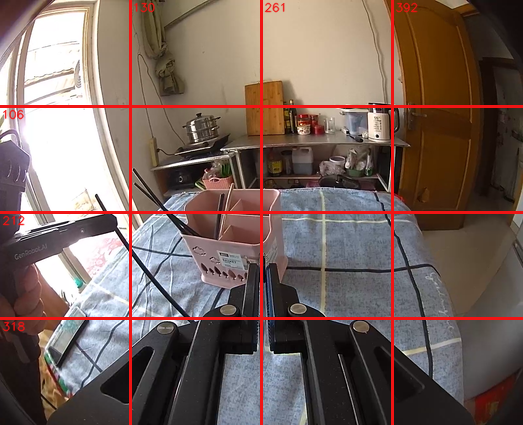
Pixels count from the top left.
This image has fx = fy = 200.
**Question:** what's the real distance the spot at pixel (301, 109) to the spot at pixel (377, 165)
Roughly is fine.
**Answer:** 0.7 metres

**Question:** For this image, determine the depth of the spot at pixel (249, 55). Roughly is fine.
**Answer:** 1.2 metres

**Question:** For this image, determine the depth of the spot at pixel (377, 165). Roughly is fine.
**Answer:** 1.4 metres

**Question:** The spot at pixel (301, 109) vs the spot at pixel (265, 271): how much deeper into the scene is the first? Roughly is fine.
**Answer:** 1.3 metres

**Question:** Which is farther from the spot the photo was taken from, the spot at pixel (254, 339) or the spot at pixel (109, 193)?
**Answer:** The spot at pixel (109, 193)

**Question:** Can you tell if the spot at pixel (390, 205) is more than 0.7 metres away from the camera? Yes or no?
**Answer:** No

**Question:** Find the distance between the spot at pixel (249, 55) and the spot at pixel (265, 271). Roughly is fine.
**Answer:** 1.7 metres

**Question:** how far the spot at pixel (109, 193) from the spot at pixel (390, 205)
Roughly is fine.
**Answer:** 1.7 metres

